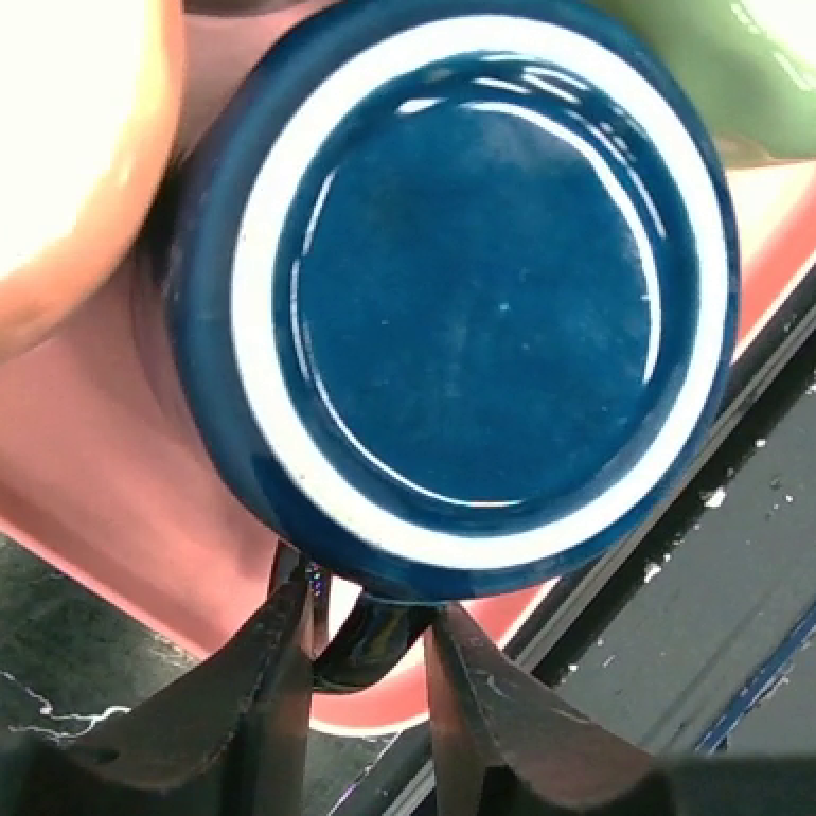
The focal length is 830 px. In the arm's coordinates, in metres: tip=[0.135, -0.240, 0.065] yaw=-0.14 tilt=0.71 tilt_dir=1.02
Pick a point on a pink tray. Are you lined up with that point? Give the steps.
Pink tray: at (54, 444)
Going straight down, the gripper lands at: (373, 610)
Error right in the image: about -0.054 m
Error up in the image: about 0.025 m
Image right, in the arm's axes = (cos(yaw), sin(yaw)) = (cos(-0.14), sin(-0.14)) = (0.990, -0.140)
Image up, in the arm's axes = (-sin(yaw), cos(yaw)) = (0.140, 0.990)
Move = error right * image right + error up * image up = -0.054 * (0.990, -0.140) + 0.025 * (0.140, 0.990) = (-0.050, 0.032) m
Target = tip + move = (0.135, -0.240) + (-0.050, 0.032) = (0.085, -0.208) m
Length of the move = sqrt((-0.050)^2 + 0.032^2) = 0.059 m
Lined up (within 0.02 m)? 0.059 >= 0.02, so no
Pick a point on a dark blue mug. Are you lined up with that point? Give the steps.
Dark blue mug: at (454, 268)
Going straight down, the gripper lands at: (373, 610)
Error right in the image: about 0.000 m
Error up in the image: about 0.058 m
Image right, in the arm's axes = (cos(yaw), sin(yaw)) = (cos(-0.14), sin(-0.14)) = (0.990, -0.140)
Image up, in the arm's axes = (-sin(yaw), cos(yaw)) = (0.140, 0.990)
Move = error right * image right + error up * image up = 0.000 * (0.990, -0.140) + 0.058 * (0.140, 0.990) = (0.008, 0.057) m
Target = tip + move = (0.135, -0.240) + (0.008, 0.057) = (0.143, -0.183) m
Length of the move = sqrt(0.008^2 + 0.057^2) = 0.058 m
Lined up (within 0.02 m)? 0.058 >= 0.02, so no
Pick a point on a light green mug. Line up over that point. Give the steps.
Light green mug: at (797, 73)
Going straight down, the gripper lands at: (373, 610)
Error right in the image: about 0.048 m
Error up in the image: about 0.084 m
Image right, in the arm's axes = (cos(yaw), sin(yaw)) = (cos(-0.14), sin(-0.14)) = (0.990, -0.140)
Image up, in the arm's axes = (-sin(yaw), cos(yaw)) = (0.140, 0.990)
Move = error right * image right + error up * image up = 0.048 * (0.990, -0.140) + 0.084 * (0.140, 0.990) = (0.059, 0.076) m
Target = tip + move = (0.135, -0.240) + (0.059, 0.076) = (0.194, -0.164) m
Length of the move = sqrt(0.059^2 + 0.076^2) = 0.096 m
Lined up before the move (within 0.02 m)? 0.096 >= 0.02, so no
